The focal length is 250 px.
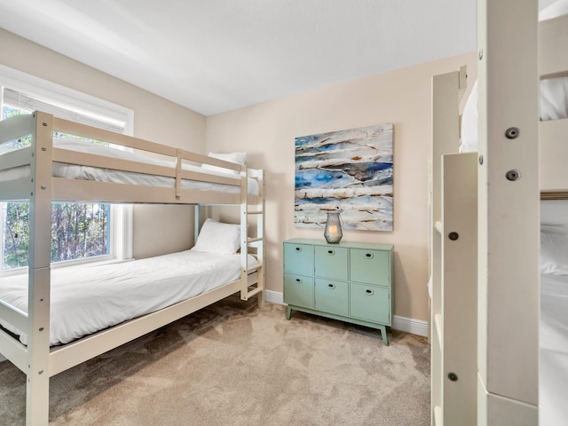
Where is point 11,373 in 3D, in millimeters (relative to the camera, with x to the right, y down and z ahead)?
(-1723, 1015, 1586)

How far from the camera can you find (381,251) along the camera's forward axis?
2006 mm

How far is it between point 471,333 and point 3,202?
279 cm

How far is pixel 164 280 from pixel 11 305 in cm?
74

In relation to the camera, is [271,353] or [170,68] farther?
[170,68]

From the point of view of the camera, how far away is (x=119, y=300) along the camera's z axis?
1.49m

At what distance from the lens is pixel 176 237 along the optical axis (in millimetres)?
3074

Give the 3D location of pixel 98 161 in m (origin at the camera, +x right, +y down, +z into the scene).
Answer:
(-1.03, -0.28, 1.38)

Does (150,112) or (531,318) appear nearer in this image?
(531,318)

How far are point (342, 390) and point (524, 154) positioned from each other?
1.60 meters

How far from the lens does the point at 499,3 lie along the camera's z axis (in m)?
0.35

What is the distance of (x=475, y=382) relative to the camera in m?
0.56

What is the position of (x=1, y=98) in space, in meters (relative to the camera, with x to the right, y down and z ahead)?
(-2.02, -0.81, 1.79)

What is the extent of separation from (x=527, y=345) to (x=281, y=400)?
4.60 ft

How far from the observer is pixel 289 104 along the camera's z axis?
2.79 metres

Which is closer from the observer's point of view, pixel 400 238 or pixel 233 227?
pixel 400 238

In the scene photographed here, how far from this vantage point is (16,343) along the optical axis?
3.95 feet

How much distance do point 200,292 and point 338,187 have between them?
5.21 feet

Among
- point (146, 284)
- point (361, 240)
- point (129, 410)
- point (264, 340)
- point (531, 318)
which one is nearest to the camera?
point (531, 318)

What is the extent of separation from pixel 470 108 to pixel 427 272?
1837 millimetres

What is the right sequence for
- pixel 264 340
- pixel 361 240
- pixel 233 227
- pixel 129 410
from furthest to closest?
pixel 233 227
pixel 361 240
pixel 264 340
pixel 129 410

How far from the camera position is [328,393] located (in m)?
1.45

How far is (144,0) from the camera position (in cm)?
151
